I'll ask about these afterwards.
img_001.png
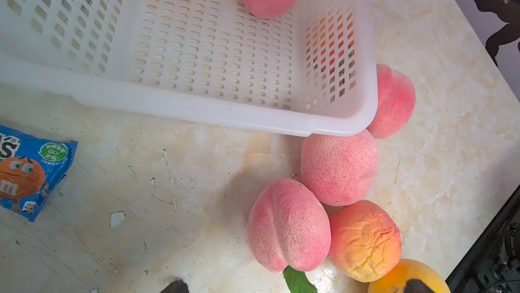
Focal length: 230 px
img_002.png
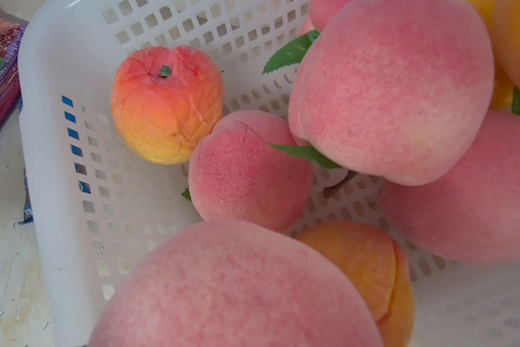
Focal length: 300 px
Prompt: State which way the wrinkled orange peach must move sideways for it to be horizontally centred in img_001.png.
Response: left

